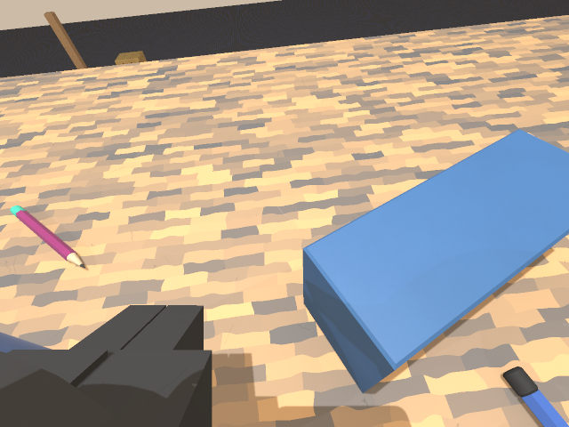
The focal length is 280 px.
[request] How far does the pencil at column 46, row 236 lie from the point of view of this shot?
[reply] 221 millimetres
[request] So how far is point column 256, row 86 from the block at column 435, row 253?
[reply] 330 millimetres
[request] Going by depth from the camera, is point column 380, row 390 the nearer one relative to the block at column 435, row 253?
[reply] no
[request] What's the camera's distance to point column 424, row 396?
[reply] 147 millimetres
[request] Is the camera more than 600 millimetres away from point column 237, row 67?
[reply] no
